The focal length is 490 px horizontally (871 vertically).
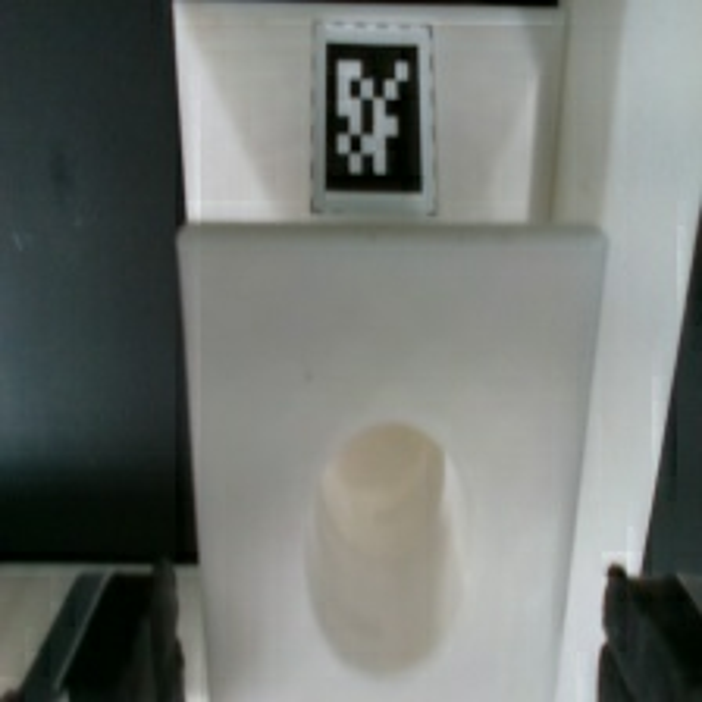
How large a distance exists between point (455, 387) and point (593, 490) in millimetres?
61

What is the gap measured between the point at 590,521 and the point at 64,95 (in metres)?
0.14

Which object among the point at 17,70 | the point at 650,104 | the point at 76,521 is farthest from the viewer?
the point at 76,521

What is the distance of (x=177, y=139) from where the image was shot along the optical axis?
0.400ft

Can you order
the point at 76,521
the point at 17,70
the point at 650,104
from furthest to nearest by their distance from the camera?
the point at 76,521 → the point at 17,70 → the point at 650,104

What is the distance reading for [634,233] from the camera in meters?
0.10

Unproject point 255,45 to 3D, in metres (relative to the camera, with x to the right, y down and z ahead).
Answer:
(-0.023, -0.038, 0.112)

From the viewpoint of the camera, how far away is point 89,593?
76 mm

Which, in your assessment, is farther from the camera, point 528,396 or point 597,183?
point 597,183

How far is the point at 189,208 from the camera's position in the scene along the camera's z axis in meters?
0.12

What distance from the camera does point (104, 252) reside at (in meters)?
0.13

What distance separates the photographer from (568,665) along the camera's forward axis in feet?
0.40

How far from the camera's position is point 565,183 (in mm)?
112

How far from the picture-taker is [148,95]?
0.12 metres

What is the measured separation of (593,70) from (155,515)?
0.13 metres

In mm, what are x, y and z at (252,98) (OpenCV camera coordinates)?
(-24, -32, 114)

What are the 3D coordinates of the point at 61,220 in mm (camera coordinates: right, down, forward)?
(-74, -18, 125)

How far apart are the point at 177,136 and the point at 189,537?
0.07m

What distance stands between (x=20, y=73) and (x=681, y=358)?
0.582 ft

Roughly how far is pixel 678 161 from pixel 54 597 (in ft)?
0.54

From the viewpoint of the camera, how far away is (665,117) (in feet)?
0.31

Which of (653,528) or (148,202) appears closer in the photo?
(148,202)

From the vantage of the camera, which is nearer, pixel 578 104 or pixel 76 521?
pixel 578 104
